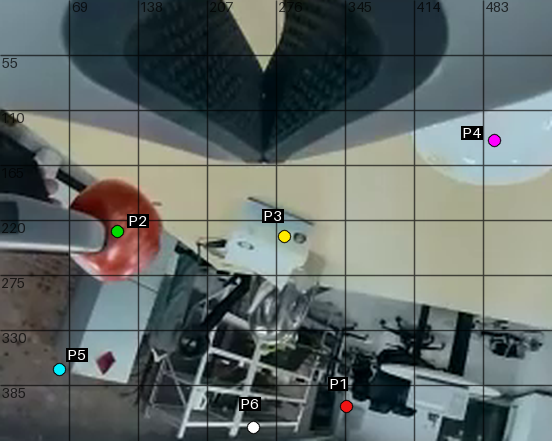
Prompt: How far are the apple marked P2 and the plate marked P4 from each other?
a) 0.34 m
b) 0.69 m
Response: a) 0.34 m

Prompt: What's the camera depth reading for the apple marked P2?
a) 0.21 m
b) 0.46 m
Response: a) 0.21 m

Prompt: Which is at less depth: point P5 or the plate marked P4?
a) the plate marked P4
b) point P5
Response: a) the plate marked P4

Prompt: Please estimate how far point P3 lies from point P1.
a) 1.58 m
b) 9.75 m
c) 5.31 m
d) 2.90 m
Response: c) 5.31 m

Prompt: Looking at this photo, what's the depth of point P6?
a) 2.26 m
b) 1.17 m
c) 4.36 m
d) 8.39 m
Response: c) 4.36 m

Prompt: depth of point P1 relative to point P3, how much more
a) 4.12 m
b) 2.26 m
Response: a) 4.12 m

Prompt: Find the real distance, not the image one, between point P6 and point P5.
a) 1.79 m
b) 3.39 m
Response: b) 3.39 m

